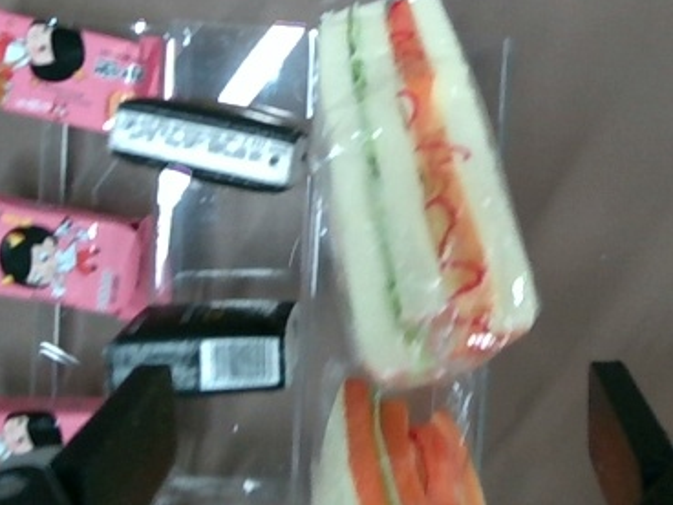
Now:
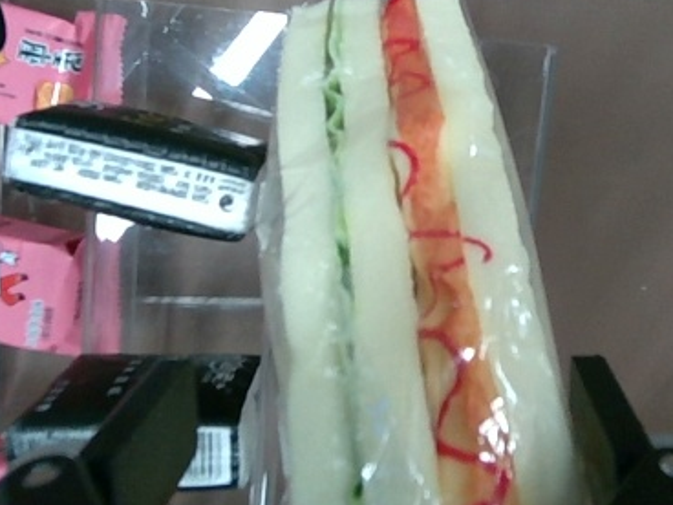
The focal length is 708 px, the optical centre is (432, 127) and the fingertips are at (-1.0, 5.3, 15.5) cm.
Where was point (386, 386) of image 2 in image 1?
[406, 231]
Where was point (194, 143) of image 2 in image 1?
[249, 118]
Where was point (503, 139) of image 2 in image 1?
[476, 87]
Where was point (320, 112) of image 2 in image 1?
[350, 78]
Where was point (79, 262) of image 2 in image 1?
[141, 238]
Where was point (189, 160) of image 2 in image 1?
[246, 129]
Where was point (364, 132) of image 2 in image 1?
[381, 88]
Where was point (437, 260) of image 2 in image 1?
[435, 159]
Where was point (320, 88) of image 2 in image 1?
[348, 63]
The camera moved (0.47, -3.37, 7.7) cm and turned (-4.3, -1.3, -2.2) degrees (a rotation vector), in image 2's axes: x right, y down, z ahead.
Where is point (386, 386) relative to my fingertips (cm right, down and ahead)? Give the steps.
Match in image 1: (406, 231)
Lens distortion: small
Corrected for the turn = (406, 231) rotated by (4.3, 1.3, 2.2) degrees = (419, 176)
Disparity in y = 176 - 386 = -210 px
Pixels from centre = 176 - 127 = 49 px
Depth = (focal length * move down - pixels from centre * move ahead) / disparity = (708 * (-3.37) - 49 * 7.7) / (-210) = (-2385.96 - 377.3) / (-210) = -2763.26 / (-210) = 13.2 cm
Right of the camera = (x - centre x) * depth / focal length = (386 - 432) * 13.2 / 708 = -0.9 cm
Down from the camera = (y - centre y) * depth / focal length = (386 - 127) * 13.2 / 708 = 4.8 cm
From the fingertips = (right, down, depth) - fingertips = (-0.9, 4.8, 13.2) - (-1.0, 5.3, 15.5) = (0.1, -0.5, -2.3) cm
Between the fingers? yes
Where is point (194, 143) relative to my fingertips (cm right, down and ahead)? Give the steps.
Match in image 1: (249, 118)
Lens distortion: small
Corrected for the turn = (249, 118) rotated by (4.3, 1.3, 2.2) degrees = (267, 58)
Disparity in y = 58 - 143 = -85 px
Pixels from centre = 58 - 127 = -69 px
Depth = (focal length * move down - pixels from centre * move ahead) / disparity = (708 * (-3.37) - (-69) * 7.7) / (-85) = (-2385.96 - (-531.3)) / (-85) = -1854.66 / (-85) = 21.8 cm
Right of the camera = (x - centre x) * depth / focal length = (194 - 432) * 21.8 / 708 = -7.3 cm
Down from the camera = (y - centre y) * depth / focal length = (143 - 127) * 21.8 / 708 = 0.5 cm
From the fingertips = (right, down, depth) - fingertips = (-7.3, 0.5, 21.8) - (-1.0, 5.3, 15.5) = (-6.3, -4.8, 6.3) cm
Between the fingers? no
